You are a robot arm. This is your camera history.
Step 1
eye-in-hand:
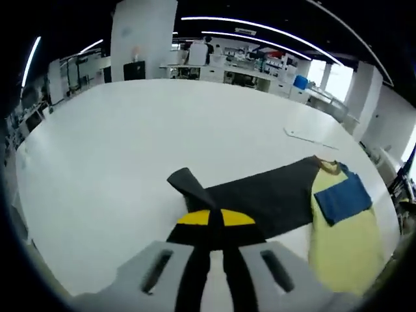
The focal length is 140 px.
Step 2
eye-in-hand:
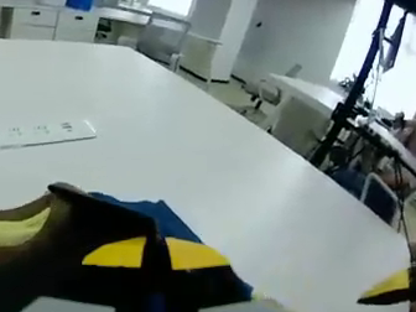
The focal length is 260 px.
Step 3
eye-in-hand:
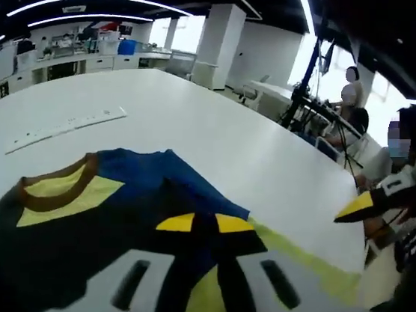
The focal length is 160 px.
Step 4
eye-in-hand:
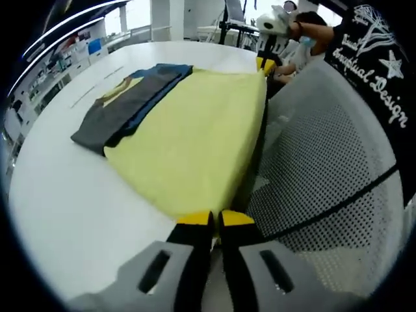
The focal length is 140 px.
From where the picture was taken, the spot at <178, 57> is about 0.43 meters away.
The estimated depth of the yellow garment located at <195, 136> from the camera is 0.20 meters.
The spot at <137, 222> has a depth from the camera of 0.13 meters.
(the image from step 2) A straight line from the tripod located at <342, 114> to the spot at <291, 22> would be 4.47 meters long.
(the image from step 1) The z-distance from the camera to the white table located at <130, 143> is 0.30 meters.
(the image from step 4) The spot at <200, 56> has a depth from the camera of 0.44 meters.
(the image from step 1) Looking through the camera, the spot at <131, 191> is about 0.21 meters away.
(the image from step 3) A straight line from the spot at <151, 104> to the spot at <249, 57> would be 4.93 meters long.
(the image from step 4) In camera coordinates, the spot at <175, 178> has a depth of 0.16 meters.
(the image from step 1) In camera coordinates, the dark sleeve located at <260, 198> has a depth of 0.22 meters.
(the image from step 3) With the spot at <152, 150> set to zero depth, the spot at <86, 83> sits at 0.19 meters.
